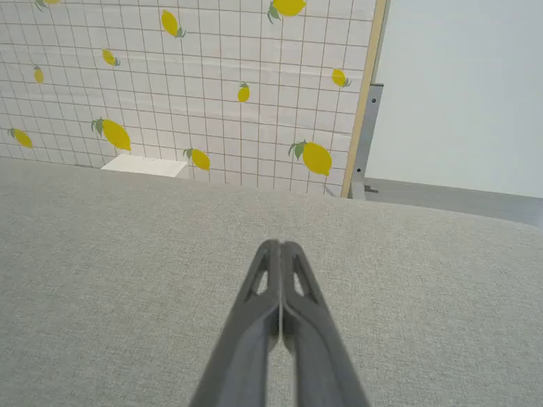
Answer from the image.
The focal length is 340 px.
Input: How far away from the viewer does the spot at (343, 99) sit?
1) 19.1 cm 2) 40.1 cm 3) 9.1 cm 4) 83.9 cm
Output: 4)
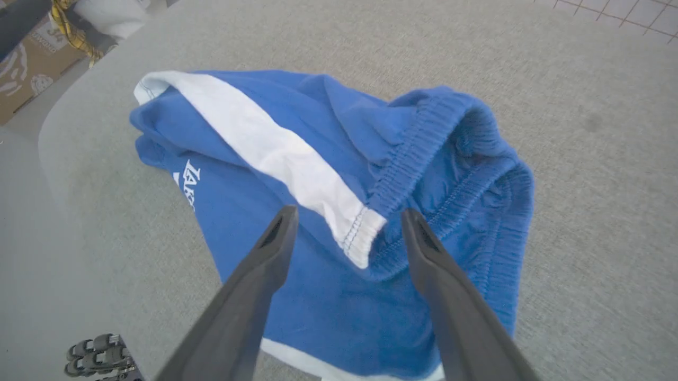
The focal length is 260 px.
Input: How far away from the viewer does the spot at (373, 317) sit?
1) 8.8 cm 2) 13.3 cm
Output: 2)
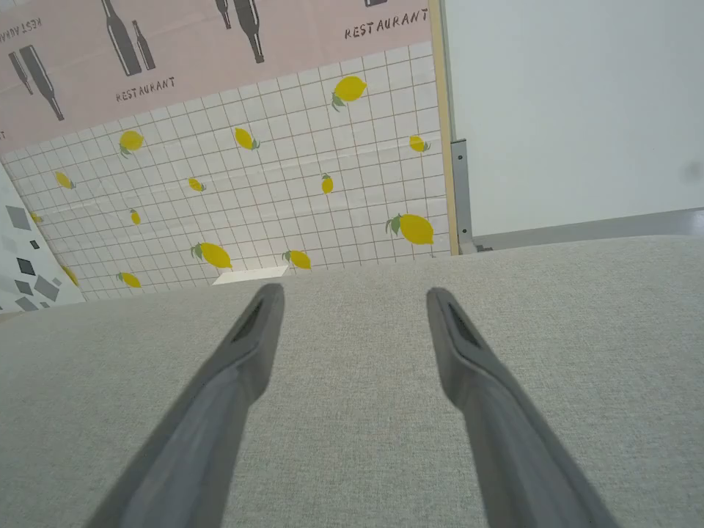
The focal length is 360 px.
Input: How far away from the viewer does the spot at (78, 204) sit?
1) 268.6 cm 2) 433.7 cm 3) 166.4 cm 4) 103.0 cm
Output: 4)
